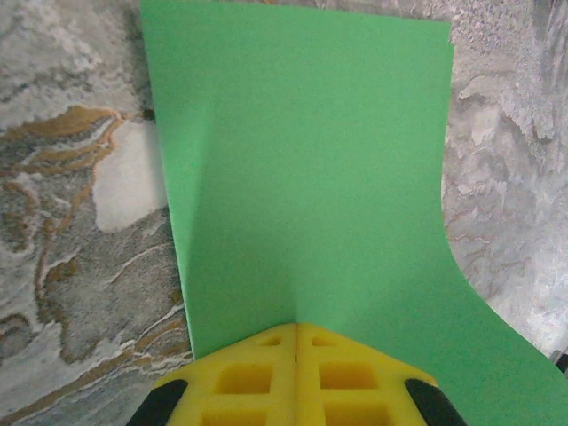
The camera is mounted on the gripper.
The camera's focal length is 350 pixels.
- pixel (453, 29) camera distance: 4.3 in
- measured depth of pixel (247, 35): 2.5 in
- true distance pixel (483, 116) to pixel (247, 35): 4.4 in
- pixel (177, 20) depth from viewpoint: 2.2 in
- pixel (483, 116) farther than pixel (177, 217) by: 2.8 in
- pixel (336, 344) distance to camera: 3.0 in
